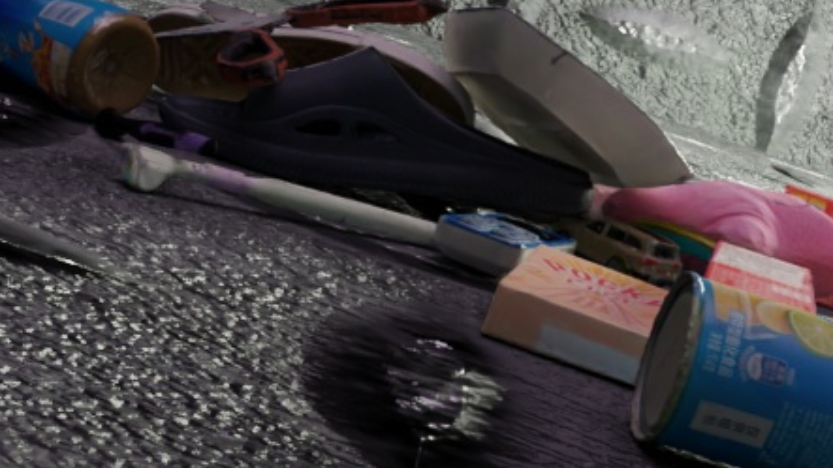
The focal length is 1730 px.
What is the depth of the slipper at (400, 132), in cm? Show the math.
Edge pixels: (160, 113), (589, 176)
Physical size across the view ≈ 26.3 cm
Apparent size = √((589 - 160)² + (176 - 113)²) = 434 px
Distance from the camera = focal length · physical size / apparent size = 1730 · 26.3 / 434 = 104.8 cm
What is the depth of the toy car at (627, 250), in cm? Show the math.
Edge pixels: (556, 226), (684, 270)
Physical size across the view ≈ 8.3 cm
Apparent size = √((684 - 556)² + (270 - 226)²) = 135 px
Distance from the camera = focal length · physical size / apparent size = 1730 · 8.3 / 135 = 106.4 cm
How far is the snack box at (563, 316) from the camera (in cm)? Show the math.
Edge pixels: (498, 282), (648, 338)
Physical size across the view ≈ 7.7 cm
Apparent size = √((648 - 498)² + (338 - 282)²) = 160 px
Distance from the camera = focal length · physical size / apparent size = 1730 · 7.7 / 160 = 83.3 cm
